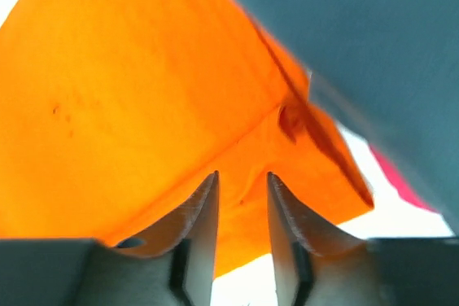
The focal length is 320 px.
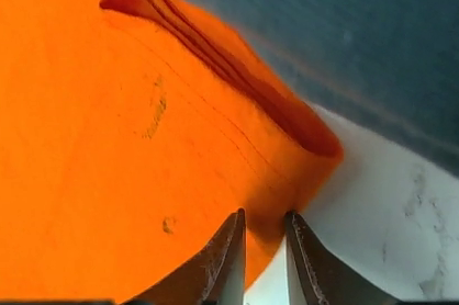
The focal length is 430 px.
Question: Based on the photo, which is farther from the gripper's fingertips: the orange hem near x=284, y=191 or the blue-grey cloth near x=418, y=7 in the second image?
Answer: blue-grey cloth

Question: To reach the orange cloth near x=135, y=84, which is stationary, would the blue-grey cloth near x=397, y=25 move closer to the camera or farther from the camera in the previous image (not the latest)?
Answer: farther

